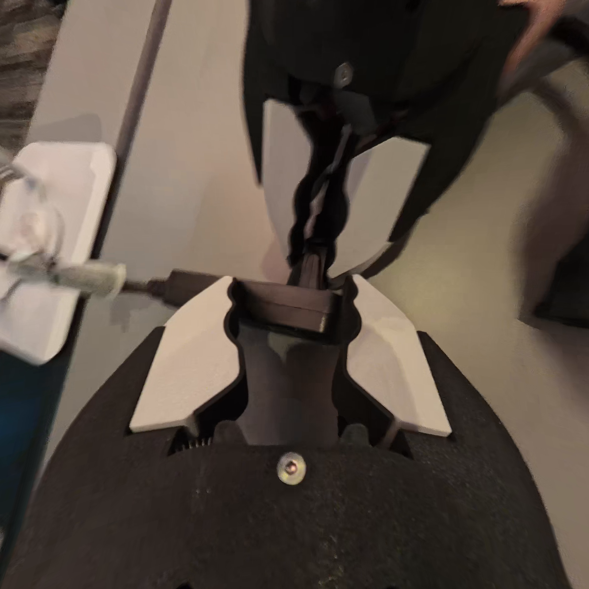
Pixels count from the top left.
[request] Camera distance of the point at column 61, row 529?
(A) 4.4 centimeters
(B) 2.0 centimeters
[reply] A
[request] Which is nearest the camera out of the point at column 431, row 81 and the point at column 540, row 465?
(A) the point at column 431, row 81
(B) the point at column 540, row 465
[reply] A
[request] I need to know if the point at column 551, row 335 is closer than 30 centimeters to the camera.
(A) Yes
(B) No
[reply] A
[request] I need to know which is nearer the camera, the point at column 480, row 82 or the point at column 179, row 6.
(A) the point at column 179, row 6
(B) the point at column 480, row 82
[reply] B
[request] At what distance from the camera does the point at column 329, row 286 appear?
(A) 29.4 centimeters
(B) 15.9 centimeters
[reply] B
[request] need distance the point at column 540, row 465 to the point at column 480, row 82
(A) 8.6 centimeters
(B) 17.0 centimeters
[reply] B
